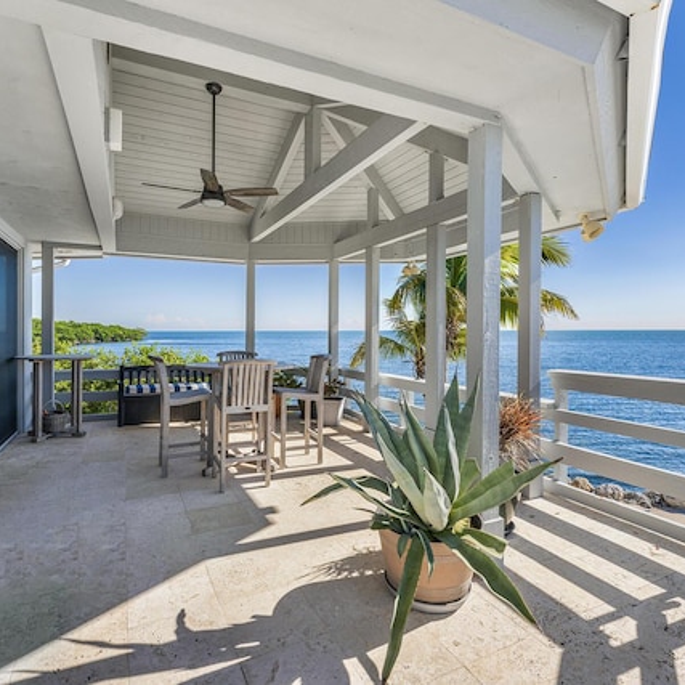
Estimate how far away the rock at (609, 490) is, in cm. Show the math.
Endpoints: (593, 488), (624, 496)
Physical span ≈ 37.8 cm
Span in the image = √((624 - 593)² + (496 - 488)²) = 32 px
Focal length ≈ 440 px
Distance = focal length × physical span / span in the image = 440 × 37.8 / 32 = 519.8 cm
